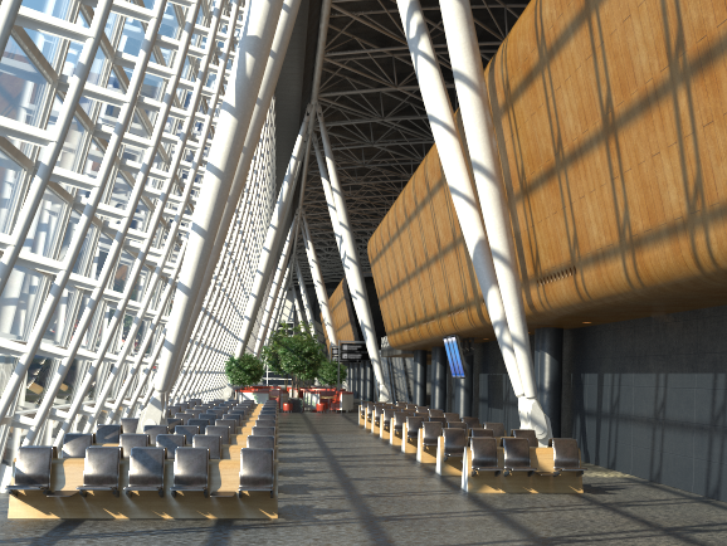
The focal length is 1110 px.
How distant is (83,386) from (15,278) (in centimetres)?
464

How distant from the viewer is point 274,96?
5025cm

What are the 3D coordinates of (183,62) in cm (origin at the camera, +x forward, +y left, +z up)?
(1731, 266, 310)

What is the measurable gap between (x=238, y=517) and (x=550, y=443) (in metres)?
6.23

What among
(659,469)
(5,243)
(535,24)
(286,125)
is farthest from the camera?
(286,125)

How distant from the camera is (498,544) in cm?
1190

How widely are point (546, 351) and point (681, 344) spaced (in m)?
7.04

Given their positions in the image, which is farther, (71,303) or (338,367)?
(338,367)

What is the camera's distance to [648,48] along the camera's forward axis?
13.5 meters

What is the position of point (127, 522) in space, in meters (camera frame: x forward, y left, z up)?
(13.38, 2.84, -3.01)

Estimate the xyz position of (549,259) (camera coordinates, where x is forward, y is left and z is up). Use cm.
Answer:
(2006, -336, 24)

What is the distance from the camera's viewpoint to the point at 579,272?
721 inches

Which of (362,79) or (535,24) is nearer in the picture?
(535,24)

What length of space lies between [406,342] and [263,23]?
83.0 ft

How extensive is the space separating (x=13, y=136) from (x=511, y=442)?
9.29 metres

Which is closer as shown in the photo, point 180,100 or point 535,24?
point 535,24

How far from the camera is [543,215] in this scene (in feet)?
64.9

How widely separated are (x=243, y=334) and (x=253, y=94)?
111 ft

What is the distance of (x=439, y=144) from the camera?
24.6m

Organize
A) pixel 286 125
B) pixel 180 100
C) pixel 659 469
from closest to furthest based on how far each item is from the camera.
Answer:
1. pixel 659 469
2. pixel 180 100
3. pixel 286 125

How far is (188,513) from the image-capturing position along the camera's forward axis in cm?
1385

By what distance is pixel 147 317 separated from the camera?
27.6 metres

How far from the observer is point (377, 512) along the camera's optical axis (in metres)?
14.6
